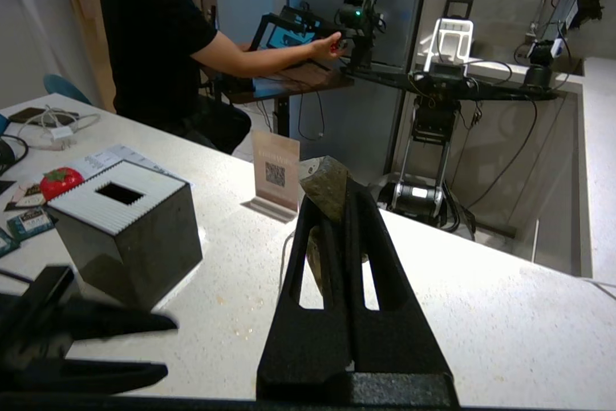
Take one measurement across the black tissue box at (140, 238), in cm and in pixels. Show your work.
True span ≈ 19.5 cm
Edges: (103, 173), (169, 290)
Apparent span = √((169 − 103)² + (290 − 173)²) = 134 px
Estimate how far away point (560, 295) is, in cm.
55.8
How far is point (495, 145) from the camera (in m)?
1.66
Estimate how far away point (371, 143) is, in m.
1.91
